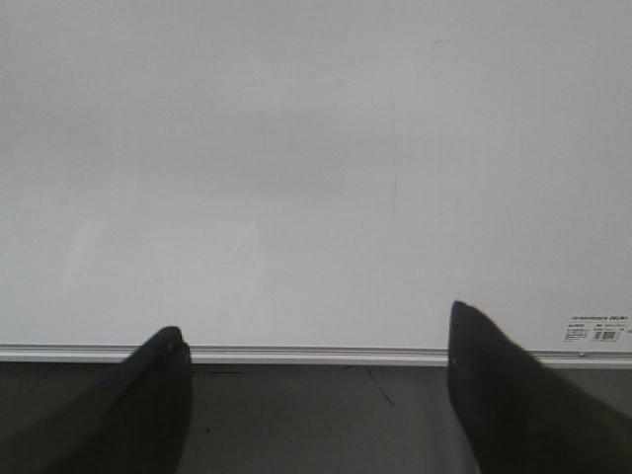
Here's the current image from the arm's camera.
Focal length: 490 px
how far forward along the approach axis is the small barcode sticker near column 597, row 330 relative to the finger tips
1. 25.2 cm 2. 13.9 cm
1
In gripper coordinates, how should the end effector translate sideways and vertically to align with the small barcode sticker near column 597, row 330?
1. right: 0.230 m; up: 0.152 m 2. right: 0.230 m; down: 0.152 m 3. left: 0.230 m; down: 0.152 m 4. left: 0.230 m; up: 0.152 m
2
